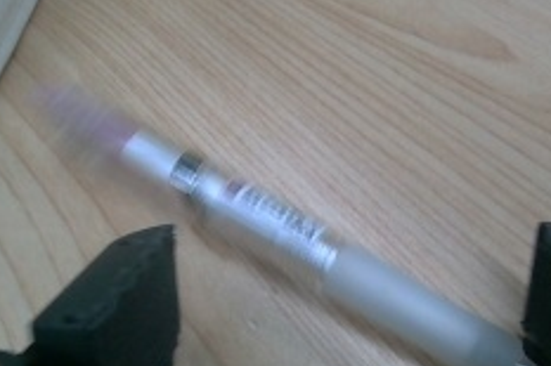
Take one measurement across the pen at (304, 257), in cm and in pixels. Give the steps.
Physical size ≈ 1.3 cm
Opposite edges: (293, 277), (322, 226)
Size in pixels = √((322 − 293)² + (277 − 226)²) = 59 px
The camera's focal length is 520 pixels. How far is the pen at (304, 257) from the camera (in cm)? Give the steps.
Distance = focal length × physical size ÷ size in pixels = 520 × 1.3 ÷ 59 = 11.5 cm
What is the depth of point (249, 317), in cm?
11.0
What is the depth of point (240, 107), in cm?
14.1
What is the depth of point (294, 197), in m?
0.125
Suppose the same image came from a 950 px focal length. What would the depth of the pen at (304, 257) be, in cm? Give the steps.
Distance = focal length × physical size ÷ size in pixels = 950 × 1.3 ÷ 59 = 20.9 cm
